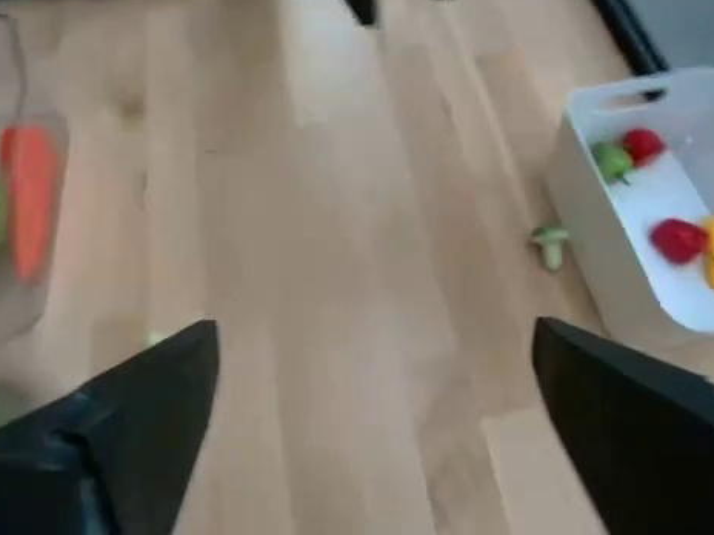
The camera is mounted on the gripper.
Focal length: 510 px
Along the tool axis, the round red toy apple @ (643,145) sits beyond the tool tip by 0.337 m.
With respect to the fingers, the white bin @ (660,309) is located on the right.
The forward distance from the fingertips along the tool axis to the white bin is 0.187 m.
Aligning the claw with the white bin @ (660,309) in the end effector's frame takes 0.198 m right and 0.083 m down.
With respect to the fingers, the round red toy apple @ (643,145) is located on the right.
